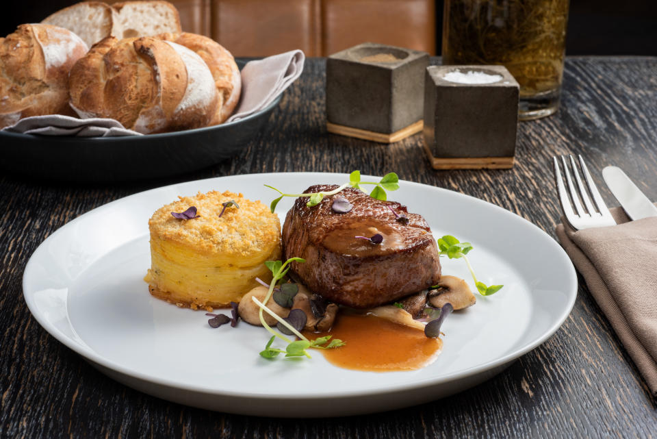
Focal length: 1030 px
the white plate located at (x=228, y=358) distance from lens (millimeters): 505
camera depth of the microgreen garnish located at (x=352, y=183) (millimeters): 593
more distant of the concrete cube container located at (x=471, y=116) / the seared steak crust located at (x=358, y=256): concrete cube container
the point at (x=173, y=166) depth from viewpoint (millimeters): 691
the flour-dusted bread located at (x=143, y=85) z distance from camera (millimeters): 679
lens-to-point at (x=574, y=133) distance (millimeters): 808
